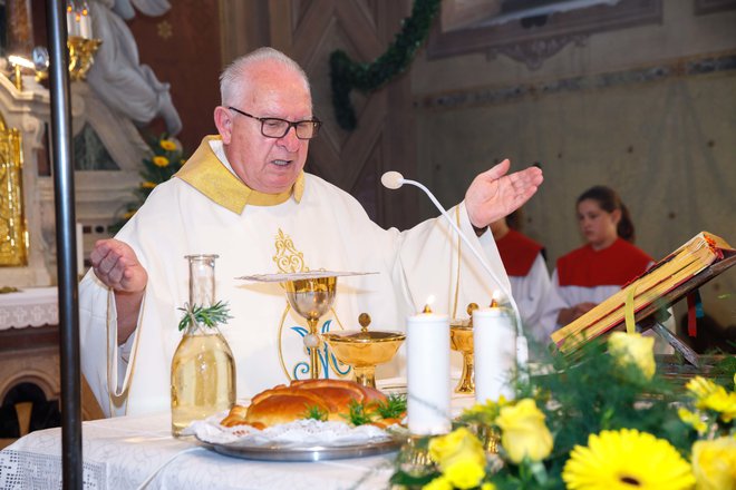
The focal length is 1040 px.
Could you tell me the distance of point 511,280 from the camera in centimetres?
848

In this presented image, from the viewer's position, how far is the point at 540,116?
1056cm

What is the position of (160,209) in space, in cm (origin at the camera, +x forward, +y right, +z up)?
(330, -66, 11)

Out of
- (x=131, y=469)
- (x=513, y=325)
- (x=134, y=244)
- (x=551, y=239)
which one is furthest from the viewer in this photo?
(x=551, y=239)

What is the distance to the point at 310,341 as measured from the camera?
7.81 ft

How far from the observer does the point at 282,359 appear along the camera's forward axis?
3.20 metres

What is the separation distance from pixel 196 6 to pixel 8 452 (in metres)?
7.18

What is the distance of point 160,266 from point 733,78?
758 cm

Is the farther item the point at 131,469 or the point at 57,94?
the point at 131,469

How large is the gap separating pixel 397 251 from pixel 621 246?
15.9 feet

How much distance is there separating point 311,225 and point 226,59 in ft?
19.1

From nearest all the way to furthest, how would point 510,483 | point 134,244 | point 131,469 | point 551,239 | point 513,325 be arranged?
point 510,483
point 513,325
point 131,469
point 134,244
point 551,239

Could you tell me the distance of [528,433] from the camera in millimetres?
1154

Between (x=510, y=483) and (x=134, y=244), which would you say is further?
(x=134, y=244)

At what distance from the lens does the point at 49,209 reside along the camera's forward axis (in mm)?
7355

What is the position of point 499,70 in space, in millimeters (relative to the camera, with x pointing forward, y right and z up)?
(10805, 1355, 1805)

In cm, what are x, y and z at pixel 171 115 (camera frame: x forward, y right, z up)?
(829, -156, 103)

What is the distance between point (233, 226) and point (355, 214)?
0.50 meters

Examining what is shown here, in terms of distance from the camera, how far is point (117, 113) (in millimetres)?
7926

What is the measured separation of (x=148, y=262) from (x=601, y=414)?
83.4 inches

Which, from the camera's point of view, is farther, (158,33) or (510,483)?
(158,33)

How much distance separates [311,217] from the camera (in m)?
3.60

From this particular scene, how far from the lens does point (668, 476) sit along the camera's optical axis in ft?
3.57
